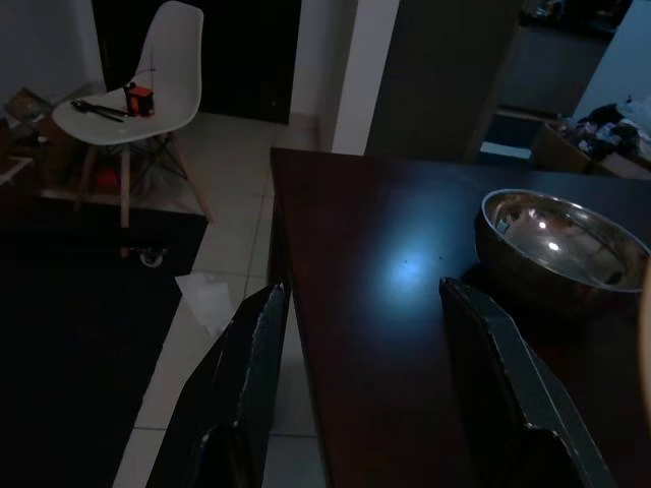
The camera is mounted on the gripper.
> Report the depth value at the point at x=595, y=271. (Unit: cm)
41.6 centimetres
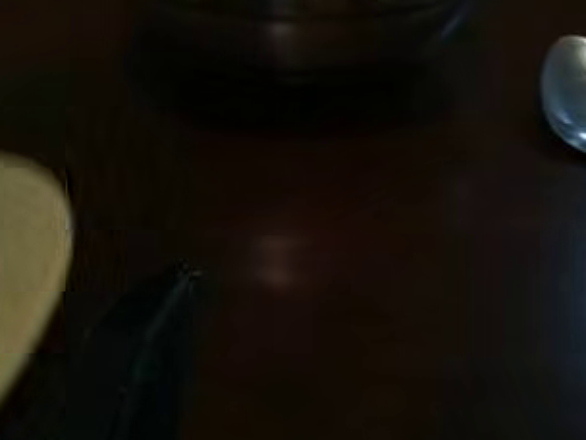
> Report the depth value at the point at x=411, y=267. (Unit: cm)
23.1 centimetres
